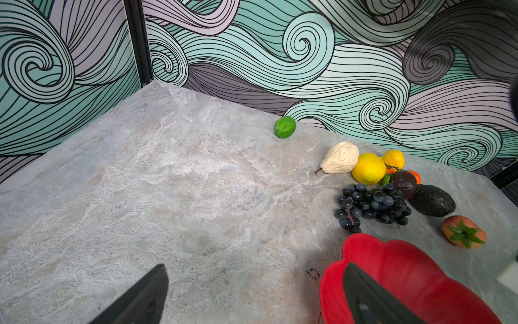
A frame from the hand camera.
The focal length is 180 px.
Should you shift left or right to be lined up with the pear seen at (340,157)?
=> right
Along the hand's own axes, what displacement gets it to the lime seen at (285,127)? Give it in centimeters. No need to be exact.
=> right by 8 / down by 4 / forward by 40
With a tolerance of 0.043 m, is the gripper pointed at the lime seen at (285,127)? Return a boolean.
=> false
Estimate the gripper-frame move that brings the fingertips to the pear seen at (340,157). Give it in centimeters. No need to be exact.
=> right by 20 / down by 9 / forward by 32
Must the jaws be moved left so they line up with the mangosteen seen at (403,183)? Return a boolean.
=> false
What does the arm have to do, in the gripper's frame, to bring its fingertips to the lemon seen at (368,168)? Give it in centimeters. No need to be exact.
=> right by 26 / down by 11 / forward by 31
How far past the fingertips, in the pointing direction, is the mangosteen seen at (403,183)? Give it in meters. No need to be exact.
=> 0.28
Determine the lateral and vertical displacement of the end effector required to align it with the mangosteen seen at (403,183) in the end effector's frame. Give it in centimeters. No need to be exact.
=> right by 33 / down by 13
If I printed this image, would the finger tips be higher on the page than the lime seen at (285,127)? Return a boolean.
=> false
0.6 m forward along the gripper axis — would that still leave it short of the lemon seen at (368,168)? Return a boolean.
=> false
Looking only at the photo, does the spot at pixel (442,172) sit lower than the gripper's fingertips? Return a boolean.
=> false
